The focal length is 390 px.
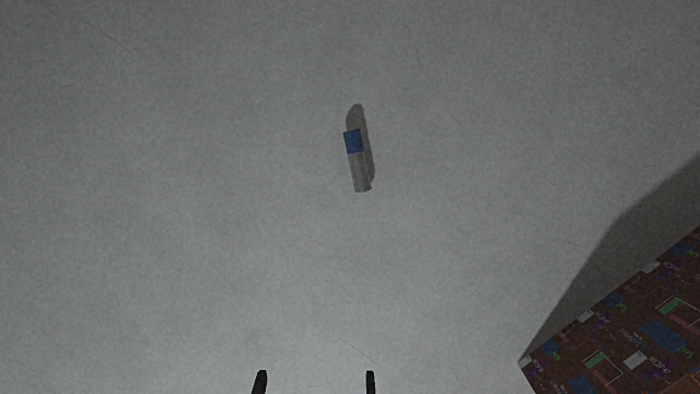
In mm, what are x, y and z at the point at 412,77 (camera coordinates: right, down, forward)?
(50, -95, 309)

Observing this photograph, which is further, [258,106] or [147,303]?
[147,303]

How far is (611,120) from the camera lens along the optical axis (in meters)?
0.304

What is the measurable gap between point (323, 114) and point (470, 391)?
27.8 cm

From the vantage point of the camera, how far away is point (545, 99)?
30.5cm

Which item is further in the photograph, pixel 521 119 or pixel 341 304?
pixel 341 304

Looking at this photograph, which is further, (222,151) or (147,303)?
(147,303)

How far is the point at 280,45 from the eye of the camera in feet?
1.025

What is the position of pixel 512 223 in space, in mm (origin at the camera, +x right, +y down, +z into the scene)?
(135, 22, 323)

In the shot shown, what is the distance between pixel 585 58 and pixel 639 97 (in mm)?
52

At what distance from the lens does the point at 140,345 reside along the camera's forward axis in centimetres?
36.6

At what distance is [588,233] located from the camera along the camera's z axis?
32.0cm

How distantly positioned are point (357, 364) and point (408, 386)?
0.167 feet

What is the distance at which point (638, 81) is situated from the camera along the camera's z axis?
0.978 feet

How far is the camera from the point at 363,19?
0.305 meters

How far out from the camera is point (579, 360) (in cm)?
29.6

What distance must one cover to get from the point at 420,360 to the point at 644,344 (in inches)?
6.62
